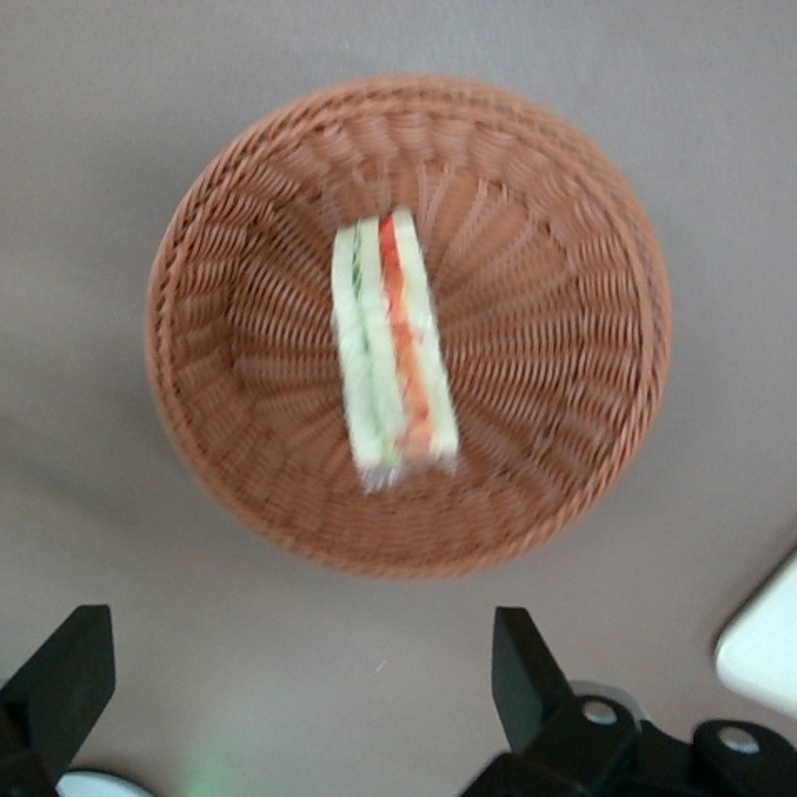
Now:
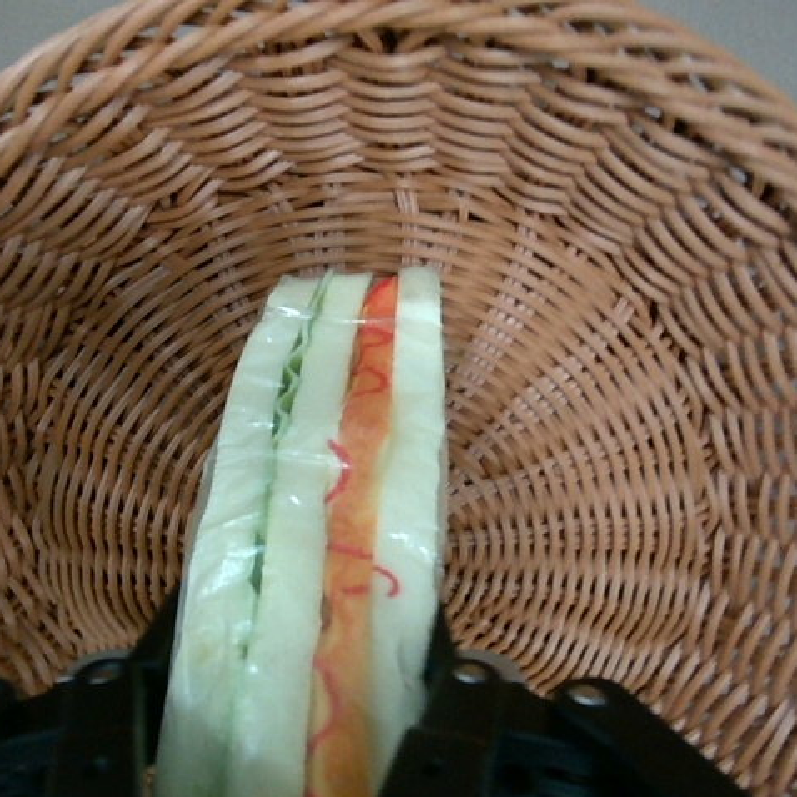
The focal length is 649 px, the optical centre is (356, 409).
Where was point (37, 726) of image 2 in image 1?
on the gripper
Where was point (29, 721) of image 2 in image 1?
on the gripper
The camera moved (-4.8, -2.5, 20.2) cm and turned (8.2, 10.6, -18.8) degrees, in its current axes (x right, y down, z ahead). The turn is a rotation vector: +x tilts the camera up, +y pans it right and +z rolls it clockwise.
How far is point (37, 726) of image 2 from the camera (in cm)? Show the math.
Match in image 1: it moves with the camera, so can't triangulate
Depth ≈ 10.7 cm
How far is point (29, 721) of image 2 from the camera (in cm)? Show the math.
Match in image 1: it moves with the camera, so can't triangulate
Depth ≈ 10.9 cm
